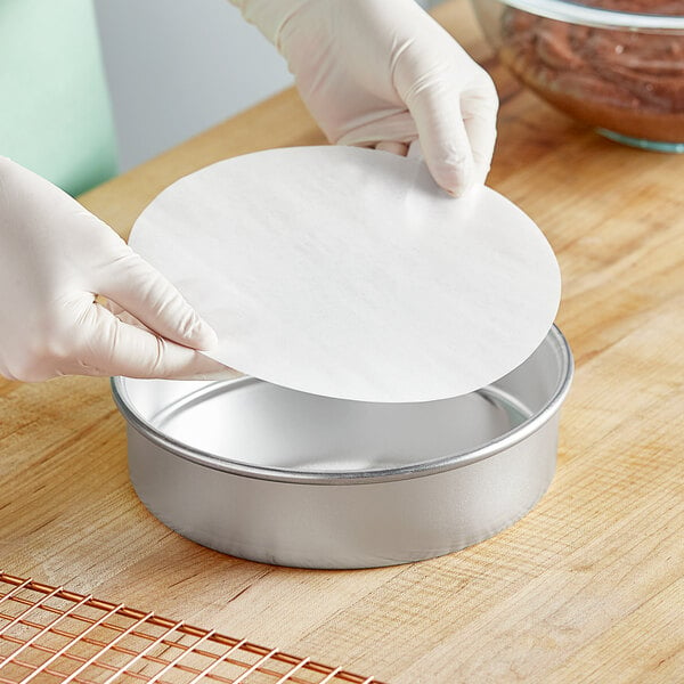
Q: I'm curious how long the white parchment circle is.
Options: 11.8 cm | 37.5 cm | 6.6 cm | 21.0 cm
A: 21.0 cm
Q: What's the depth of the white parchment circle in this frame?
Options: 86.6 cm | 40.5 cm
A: 86.6 cm
